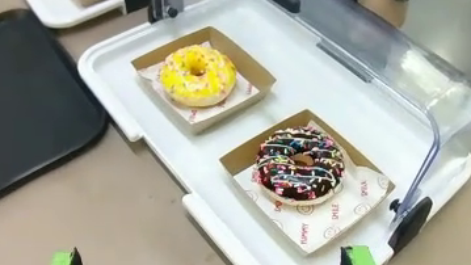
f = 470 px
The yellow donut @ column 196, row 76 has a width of 9.2 centimeters.
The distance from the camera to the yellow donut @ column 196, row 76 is 60.0 centimeters.
